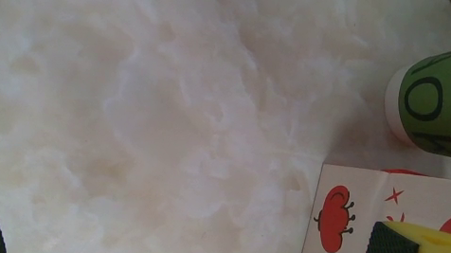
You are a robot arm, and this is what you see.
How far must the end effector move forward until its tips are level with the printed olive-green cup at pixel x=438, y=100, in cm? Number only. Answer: 12.5
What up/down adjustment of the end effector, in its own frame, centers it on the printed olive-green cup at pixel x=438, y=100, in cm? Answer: 2.2 down
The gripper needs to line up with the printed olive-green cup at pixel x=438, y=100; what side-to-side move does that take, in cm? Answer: 14.7 right
